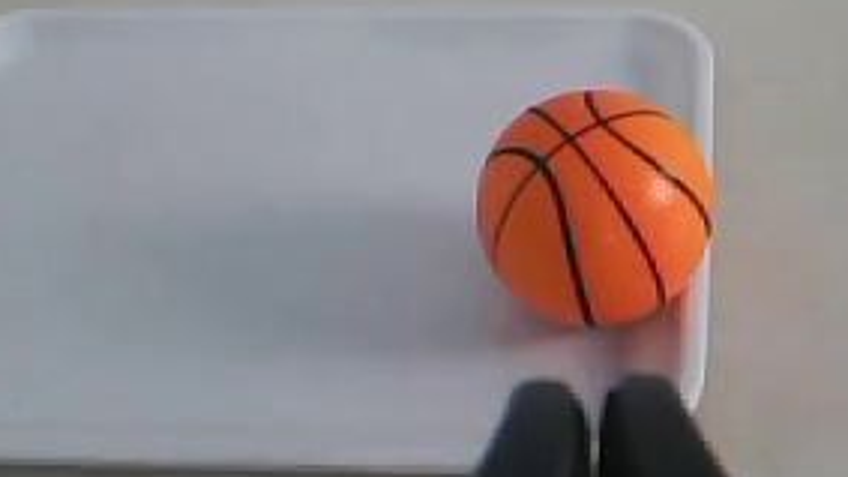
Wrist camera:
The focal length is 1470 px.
Suppose a camera move to centre the orange ball at pixel (x=594, y=211) is too small. Which side of centre will the orange ball at pixel (x=594, y=211) still be on, left or right? Answer: right
Bucketing x into two bins where bin 0 is the right half, which does the orange ball at pixel (x=594, y=211) fall in, column 1 or column 0? Answer: column 0
If the left and right halves of the photo were swapped, would the part of the white tray at pixel (x=103, y=217) end up in the left half? Answer: no
